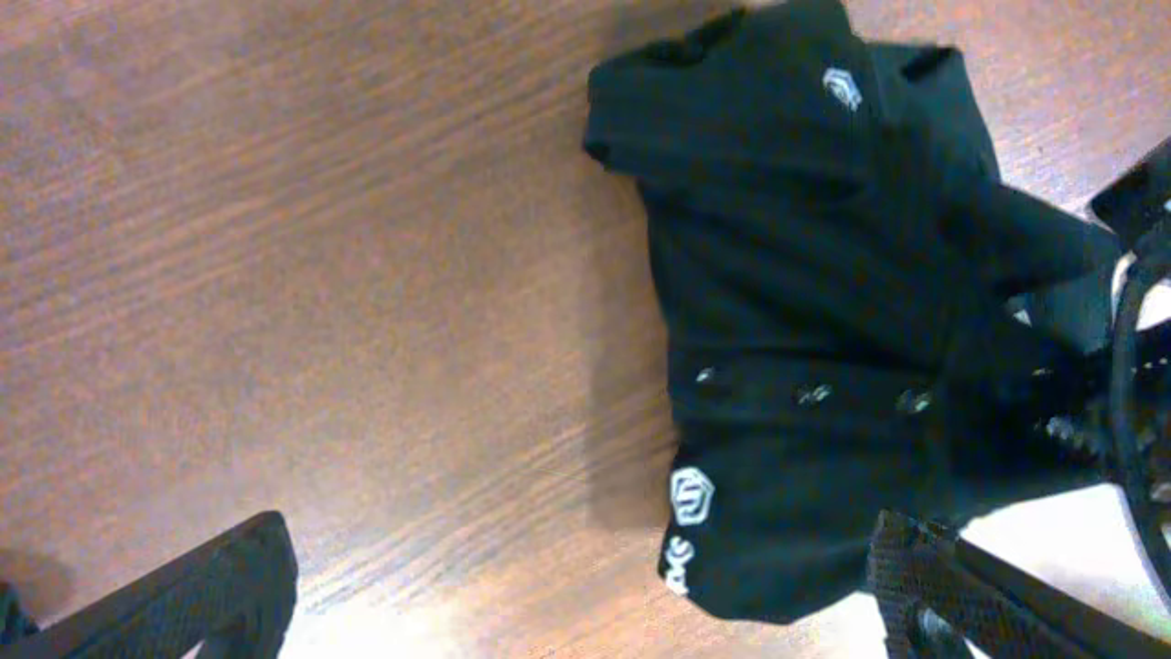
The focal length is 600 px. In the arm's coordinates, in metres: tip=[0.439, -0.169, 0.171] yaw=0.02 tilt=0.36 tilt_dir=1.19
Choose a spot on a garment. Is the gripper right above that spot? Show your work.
Garment: pixel (851, 248)
Spot straight below the gripper: (527, 356)
Offset right in the image ≈ 0.128 m
Offset up in the image ≈ 0.049 m
Image right, in the arm's axes = (cos(yaw), sin(yaw)) = (cos(0.02), sin(0.02)) = (1.000, 0.020)
Image up, in the arm's axes = (-sin(yaw), cos(yaw)) = (-0.020, 1.000)
Move = offset right × image right + offset up × image up = 0.128 × (1.000, 0.020) + 0.049 × (-0.020, 1.000) = (0.127, 0.052) m
Target = tip + move = (0.439, -0.169) + (0.127, 0.052) = (0.566, -0.117) m
Length of the move = √(0.127² + 0.052²) = 0.137 m
Lined up (within 0.02 m)? 0.137 ≥ 0.02, so no
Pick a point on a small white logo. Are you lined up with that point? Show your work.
Small white logo: pixel (692, 491)
Spot straight below the gripper: (527, 356)
Offset right in the image ≈ 0.067 m
Offset up in the image ≈ -0.052 m
Image right, in the arm's axes = (cos(yaw), sin(yaw)) = (cos(0.02), sin(0.02)) = (1.000, 0.020)
Image up, in the arm's axes = (-sin(yaw), cos(yaw)) = (-0.020, 1.000)
Move = offset right × image right + offset up × image up = 0.067 × (1.000, 0.020) + (-0.052) × (-0.020, 1.000) = (0.068, -0.051) m
Target = tip + move = (0.439, -0.169) + (0.068, -0.051) = (0.507, -0.220) m
Length of the move = √(0.068² + (-0.051)²) = 0.085 m
Lined up (within 0.02 m)? 0.085 ≥ 0.02, so no
